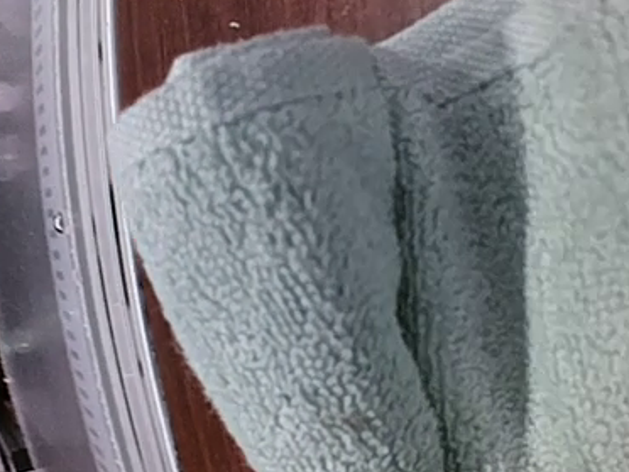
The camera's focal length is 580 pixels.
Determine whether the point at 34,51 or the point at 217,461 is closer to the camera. The point at 217,461.
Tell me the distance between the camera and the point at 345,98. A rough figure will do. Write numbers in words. Seven centimetres.
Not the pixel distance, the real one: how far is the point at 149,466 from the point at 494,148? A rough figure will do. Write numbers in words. Twenty-three centimetres.
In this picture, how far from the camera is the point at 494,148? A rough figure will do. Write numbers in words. Seven centimetres.
